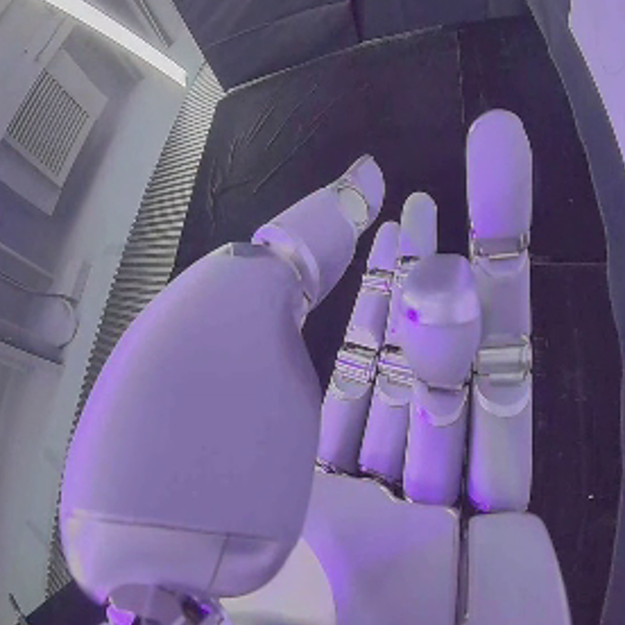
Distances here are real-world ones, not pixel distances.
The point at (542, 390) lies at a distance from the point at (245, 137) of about 49.8in.
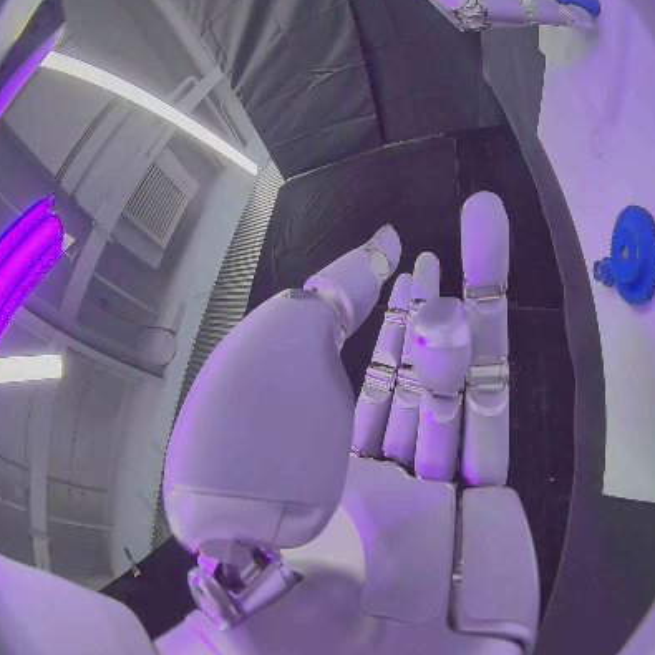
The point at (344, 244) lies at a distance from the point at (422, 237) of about 13.8in.
